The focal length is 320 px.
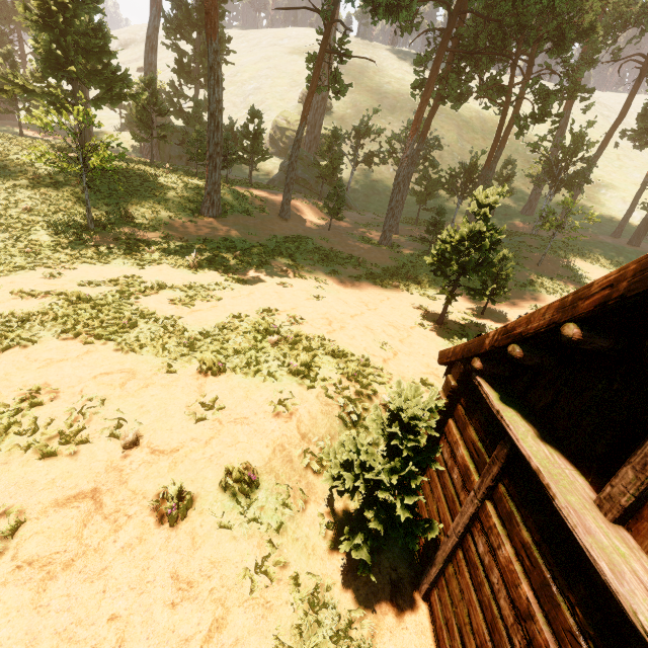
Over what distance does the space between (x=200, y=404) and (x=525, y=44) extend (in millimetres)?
28051

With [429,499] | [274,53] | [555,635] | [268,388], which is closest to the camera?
[555,635]

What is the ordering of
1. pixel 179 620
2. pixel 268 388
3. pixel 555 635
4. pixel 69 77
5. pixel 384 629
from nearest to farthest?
pixel 555 635, pixel 179 620, pixel 384 629, pixel 268 388, pixel 69 77

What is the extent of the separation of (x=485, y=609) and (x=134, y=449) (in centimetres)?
616

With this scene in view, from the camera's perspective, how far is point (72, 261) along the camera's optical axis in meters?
13.5

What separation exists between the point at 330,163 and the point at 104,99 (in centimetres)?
1743

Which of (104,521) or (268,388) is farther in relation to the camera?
(268,388)

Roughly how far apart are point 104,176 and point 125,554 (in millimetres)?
23020

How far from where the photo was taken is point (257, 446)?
22.0 ft

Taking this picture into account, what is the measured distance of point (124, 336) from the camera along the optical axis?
8898 millimetres

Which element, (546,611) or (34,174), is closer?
(546,611)

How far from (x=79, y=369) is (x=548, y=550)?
30.1 ft

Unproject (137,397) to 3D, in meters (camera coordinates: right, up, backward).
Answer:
(-4.08, -1.60, -7.07)

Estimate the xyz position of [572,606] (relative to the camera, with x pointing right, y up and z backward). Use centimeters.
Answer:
(231, -263, -301)

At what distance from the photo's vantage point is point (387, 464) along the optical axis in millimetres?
4797

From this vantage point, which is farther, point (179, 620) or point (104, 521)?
point (104, 521)

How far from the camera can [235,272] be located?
607 inches

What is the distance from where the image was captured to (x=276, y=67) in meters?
62.0

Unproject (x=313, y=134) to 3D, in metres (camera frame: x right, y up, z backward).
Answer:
(-1.12, 20.03, -34.19)

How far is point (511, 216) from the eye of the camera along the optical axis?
37781 mm

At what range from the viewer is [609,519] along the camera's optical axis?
10.0 ft

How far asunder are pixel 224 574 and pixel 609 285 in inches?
246

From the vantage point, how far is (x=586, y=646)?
284 cm
